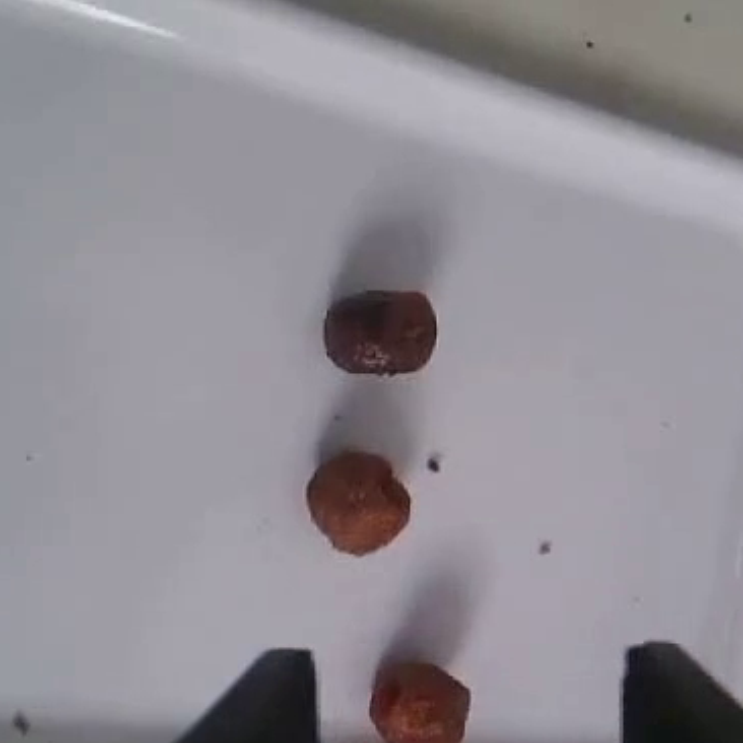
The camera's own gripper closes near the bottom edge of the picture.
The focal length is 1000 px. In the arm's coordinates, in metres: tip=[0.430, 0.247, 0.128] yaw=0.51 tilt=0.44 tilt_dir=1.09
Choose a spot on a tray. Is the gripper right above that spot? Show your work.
Tray: at (96, 208)
Spot straight below the gripper: (251, 506)
Gap right in the picture: about -0.035 m
Gap up in the picture: about 0.071 m
Picture right, in the arm's axes = (cos(yaw), sin(yaw)) = (cos(0.51), sin(0.51)) = (0.873, 0.488)
Picture up, in the arm's axes = (-sin(yaw), cos(yaw)) = (-0.488, 0.873)
Move = gap right * picture right + gap up * picture up = -0.035 * (0.873, 0.488) + 0.071 * (-0.488, 0.873) = (-0.065, 0.045) m
New position = tip + move = (0.430, 0.247) + (-0.065, 0.045) = (0.365, 0.292) m
Length of the move = sqrt((-0.065)^2 + 0.045^2) = 0.079 m
Lined up (within 0.02 m)? 0.079 >= 0.02, so no
